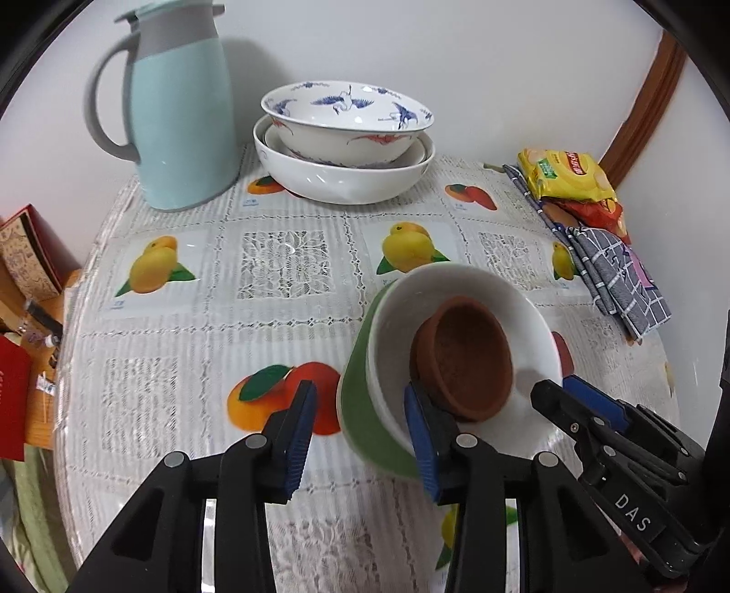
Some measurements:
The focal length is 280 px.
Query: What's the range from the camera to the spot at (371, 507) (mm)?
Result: 153 millimeters.
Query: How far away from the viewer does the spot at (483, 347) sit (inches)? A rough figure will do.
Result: 6 inches.
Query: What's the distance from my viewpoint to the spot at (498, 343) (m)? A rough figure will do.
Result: 0.16 meters.
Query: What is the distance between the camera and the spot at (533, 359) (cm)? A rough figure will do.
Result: 15 centimeters.
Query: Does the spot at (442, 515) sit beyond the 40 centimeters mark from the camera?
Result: No.
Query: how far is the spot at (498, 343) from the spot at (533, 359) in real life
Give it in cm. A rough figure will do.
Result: 3 centimeters.
